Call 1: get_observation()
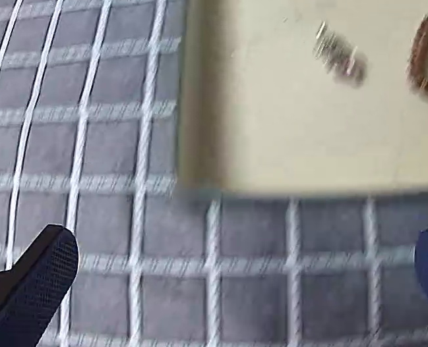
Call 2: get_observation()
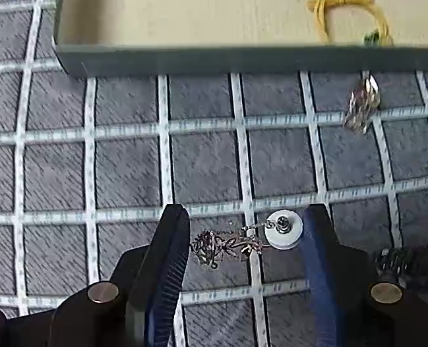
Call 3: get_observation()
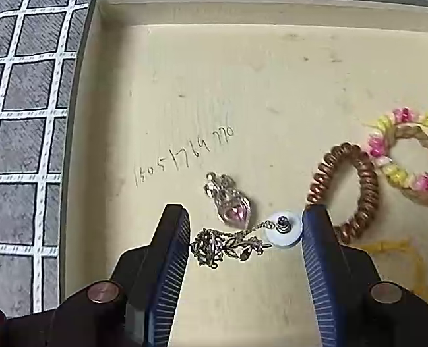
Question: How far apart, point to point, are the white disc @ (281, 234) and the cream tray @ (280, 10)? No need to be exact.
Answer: 181 mm

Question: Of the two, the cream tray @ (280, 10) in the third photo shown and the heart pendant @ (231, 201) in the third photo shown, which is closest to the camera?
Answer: the heart pendant

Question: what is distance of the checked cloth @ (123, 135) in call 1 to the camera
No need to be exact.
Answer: 227 mm

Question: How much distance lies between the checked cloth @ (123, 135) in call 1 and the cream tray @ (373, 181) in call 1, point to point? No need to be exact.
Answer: 138 mm

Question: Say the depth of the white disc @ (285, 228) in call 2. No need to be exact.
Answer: 136 mm

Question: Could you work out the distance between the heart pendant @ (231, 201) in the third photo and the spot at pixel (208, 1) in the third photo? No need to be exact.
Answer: 130 mm

